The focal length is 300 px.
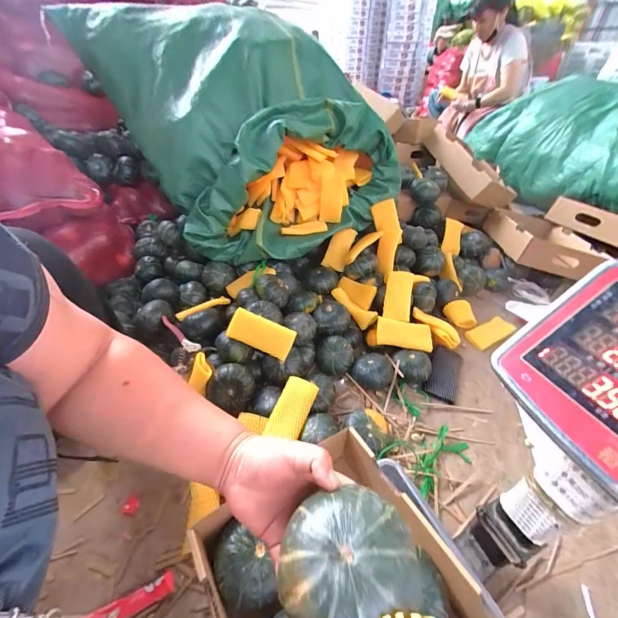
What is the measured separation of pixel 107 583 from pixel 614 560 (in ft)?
2.63

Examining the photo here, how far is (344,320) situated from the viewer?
0.79 metres

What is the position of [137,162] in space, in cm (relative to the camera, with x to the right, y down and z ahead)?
(-61.2, -52.4, 108.5)

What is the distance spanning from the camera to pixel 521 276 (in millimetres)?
1008

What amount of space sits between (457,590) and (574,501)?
170 mm

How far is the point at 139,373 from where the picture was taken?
0.949 feet

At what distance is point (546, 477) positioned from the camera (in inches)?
13.32

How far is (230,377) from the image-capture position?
63.8 cm

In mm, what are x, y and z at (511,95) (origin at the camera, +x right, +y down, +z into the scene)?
(1184, -1247, 1780)

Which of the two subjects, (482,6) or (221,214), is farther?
(482,6)

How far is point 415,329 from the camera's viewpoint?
768 millimetres

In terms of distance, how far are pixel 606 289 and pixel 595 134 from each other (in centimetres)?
140.1

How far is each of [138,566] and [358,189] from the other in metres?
1.04

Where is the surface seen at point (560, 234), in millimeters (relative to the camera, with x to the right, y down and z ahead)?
(933, -278, 1128)

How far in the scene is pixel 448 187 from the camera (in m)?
1.14

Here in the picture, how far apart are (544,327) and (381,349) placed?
0.50 metres

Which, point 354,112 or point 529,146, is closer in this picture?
point 354,112

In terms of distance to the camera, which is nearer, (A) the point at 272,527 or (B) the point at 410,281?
(A) the point at 272,527

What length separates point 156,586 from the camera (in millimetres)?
464

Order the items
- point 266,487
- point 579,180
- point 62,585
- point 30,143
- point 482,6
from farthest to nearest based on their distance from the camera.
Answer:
point 482,6, point 579,180, point 30,143, point 62,585, point 266,487

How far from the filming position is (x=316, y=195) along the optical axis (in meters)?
0.91

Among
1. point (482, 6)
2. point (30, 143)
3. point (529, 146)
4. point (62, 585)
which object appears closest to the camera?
point (62, 585)

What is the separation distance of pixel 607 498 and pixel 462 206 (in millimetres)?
1094
